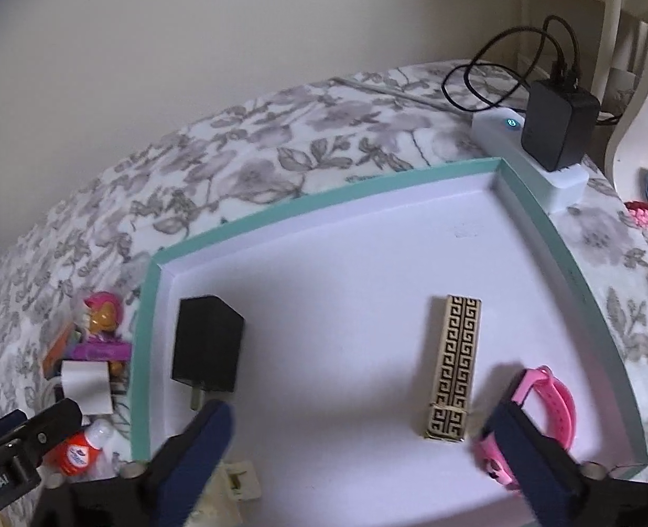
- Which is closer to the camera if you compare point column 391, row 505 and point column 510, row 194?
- Point column 391, row 505.
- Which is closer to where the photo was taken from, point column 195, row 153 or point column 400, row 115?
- Point column 400, row 115.
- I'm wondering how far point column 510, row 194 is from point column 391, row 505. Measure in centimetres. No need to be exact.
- 22 cm.
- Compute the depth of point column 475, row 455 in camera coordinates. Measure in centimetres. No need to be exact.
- 13 cm.
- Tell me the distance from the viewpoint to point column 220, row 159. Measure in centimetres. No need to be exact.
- 35 cm.
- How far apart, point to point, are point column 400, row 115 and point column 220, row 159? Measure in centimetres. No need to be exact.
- 21 cm.
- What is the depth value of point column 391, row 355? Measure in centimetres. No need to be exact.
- 18 cm.
